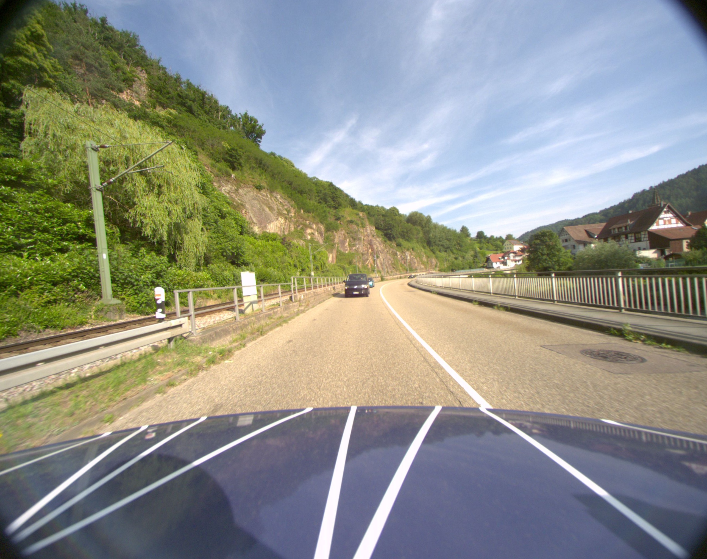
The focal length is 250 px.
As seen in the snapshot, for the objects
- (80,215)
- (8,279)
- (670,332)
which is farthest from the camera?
(80,215)

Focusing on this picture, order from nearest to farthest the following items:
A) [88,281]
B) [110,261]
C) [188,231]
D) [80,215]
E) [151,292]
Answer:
[88,281] < [110,261] < [151,292] < [80,215] < [188,231]

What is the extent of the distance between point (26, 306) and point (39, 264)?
5.35ft

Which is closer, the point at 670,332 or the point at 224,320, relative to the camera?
the point at 670,332

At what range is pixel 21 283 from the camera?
8153 mm

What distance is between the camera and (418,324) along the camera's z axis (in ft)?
27.8

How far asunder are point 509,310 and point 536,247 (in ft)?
247

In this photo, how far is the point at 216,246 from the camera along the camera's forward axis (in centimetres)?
2324

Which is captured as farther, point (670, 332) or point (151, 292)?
point (151, 292)

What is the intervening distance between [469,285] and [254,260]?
1006 inches

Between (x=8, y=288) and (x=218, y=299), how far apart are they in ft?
33.5

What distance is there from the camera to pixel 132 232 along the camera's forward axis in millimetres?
17765

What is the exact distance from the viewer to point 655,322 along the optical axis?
6.03 metres

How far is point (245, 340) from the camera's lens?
6.51 metres

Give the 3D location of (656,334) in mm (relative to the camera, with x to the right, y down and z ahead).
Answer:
(6338, 1139, 5208)

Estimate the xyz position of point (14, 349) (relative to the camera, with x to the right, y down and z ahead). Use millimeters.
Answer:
(-8809, 1825, 6496)

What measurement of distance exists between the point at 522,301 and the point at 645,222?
3358 inches

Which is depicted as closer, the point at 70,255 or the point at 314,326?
the point at 314,326

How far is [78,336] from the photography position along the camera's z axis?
25.8 feet

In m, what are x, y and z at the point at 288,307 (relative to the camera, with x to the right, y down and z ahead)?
(-3.11, 1.34, 11.91)

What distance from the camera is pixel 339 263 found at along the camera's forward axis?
6903cm

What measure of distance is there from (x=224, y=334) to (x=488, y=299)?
12241mm

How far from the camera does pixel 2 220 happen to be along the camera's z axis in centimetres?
993
